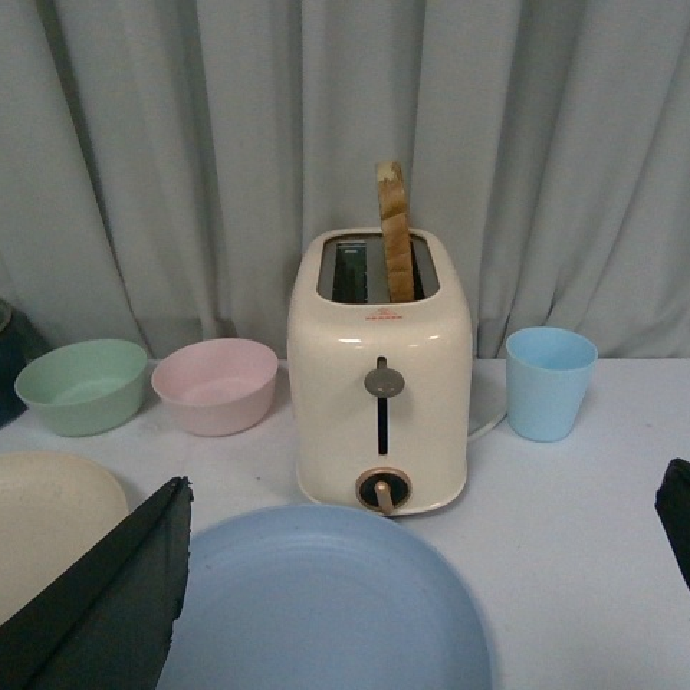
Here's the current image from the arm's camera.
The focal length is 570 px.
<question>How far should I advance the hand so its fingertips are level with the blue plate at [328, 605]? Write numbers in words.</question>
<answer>Sixteen centimetres.</answer>
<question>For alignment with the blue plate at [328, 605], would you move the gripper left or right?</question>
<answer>Left.</answer>
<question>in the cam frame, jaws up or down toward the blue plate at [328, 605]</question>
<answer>Down.</answer>
